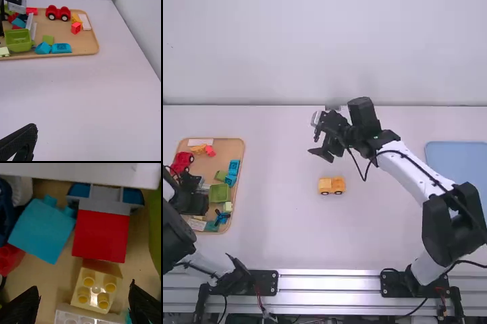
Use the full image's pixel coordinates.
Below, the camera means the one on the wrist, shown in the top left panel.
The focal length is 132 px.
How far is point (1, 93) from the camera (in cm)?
32.4
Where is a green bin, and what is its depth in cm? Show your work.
Position in the image: (19, 40)
Opposite edges: (17, 29), (19, 52)
Size in pixels = sqrt((19 - 17)^2 + (52 - 29)^2) = 23 px
Real size ≈ 7.1 cm
Depth = focal length * real size / size in pixels = 132 * 7.1 / 23 = 40.7 cm
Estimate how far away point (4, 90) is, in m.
0.329
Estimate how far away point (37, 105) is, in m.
0.324
